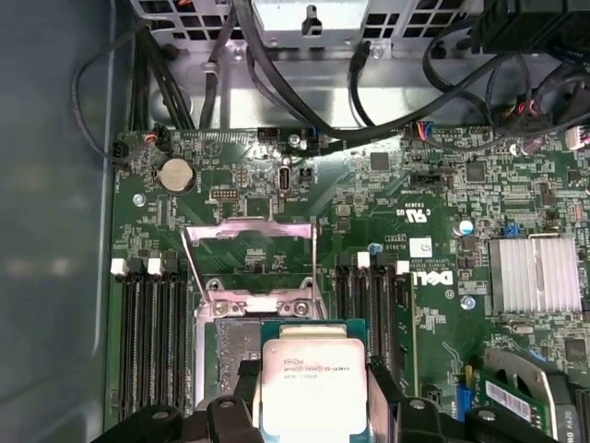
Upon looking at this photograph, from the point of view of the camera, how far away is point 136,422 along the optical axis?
9.9cm

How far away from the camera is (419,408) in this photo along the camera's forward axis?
10.6 cm

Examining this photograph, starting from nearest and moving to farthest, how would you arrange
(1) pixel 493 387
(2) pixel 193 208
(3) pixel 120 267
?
(1) pixel 493 387, (3) pixel 120 267, (2) pixel 193 208

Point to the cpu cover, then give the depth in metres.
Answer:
(251, 225), 0.219 metres

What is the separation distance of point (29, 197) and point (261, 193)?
11.5 centimetres

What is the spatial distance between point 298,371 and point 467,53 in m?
0.234

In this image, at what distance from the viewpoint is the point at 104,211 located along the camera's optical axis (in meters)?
0.215

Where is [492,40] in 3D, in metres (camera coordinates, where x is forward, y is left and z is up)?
(0.173, -0.095, 0.088)

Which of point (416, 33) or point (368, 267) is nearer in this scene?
point (368, 267)

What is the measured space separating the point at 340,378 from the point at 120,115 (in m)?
0.204

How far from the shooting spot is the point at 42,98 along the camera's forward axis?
0.164 m

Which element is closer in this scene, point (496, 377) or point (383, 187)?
point (496, 377)

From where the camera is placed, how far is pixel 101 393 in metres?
0.208

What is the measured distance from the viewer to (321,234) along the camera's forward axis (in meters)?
0.218

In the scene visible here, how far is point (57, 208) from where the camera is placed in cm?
17.4

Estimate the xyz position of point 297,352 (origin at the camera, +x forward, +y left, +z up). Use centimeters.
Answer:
(14.7, -0.2, -5.1)

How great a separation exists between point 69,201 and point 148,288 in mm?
63

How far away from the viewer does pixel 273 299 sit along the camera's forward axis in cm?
20.2
